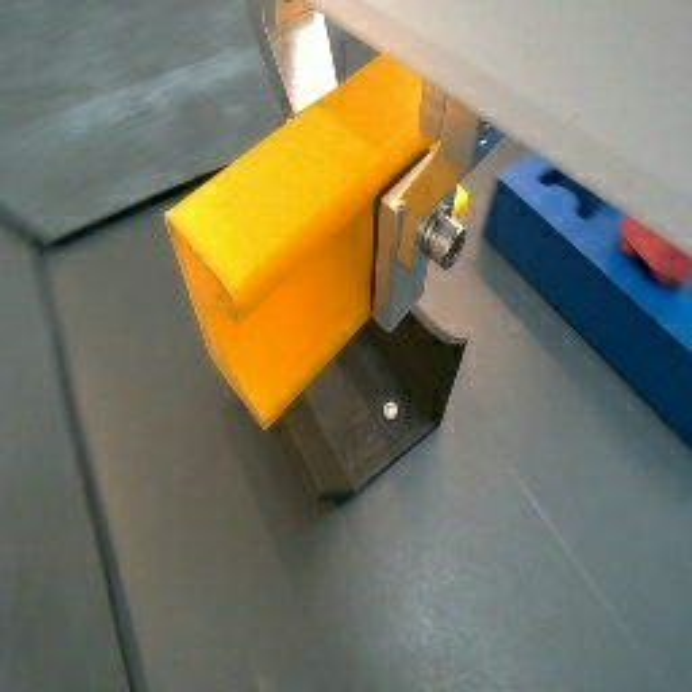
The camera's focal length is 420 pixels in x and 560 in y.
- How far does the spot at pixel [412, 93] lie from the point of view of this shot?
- ~5.3 in.
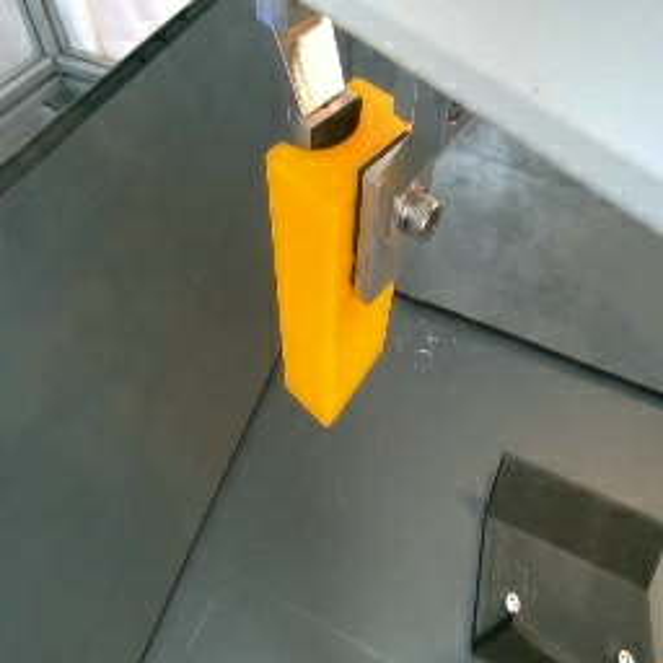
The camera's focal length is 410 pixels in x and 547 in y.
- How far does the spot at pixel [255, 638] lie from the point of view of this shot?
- ~11.1 in.
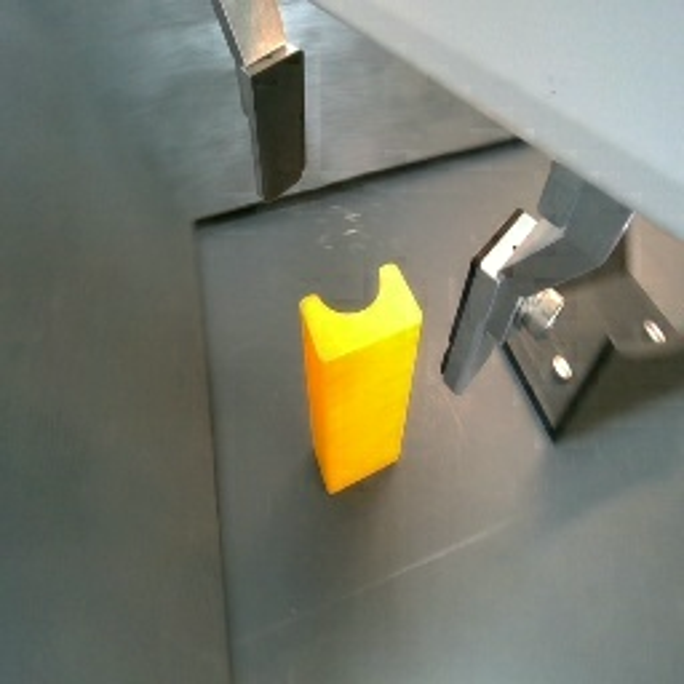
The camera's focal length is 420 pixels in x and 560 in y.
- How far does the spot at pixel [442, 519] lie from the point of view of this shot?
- ~9.5 in.
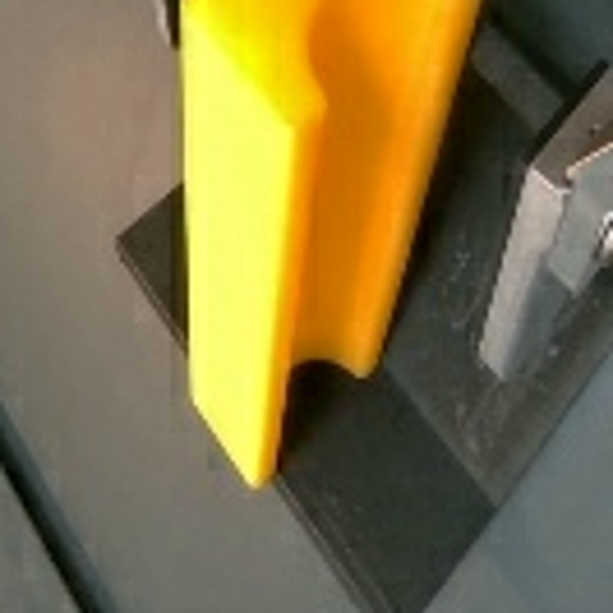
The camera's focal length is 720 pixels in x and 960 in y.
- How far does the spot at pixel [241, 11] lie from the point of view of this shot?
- ~4.5 in.
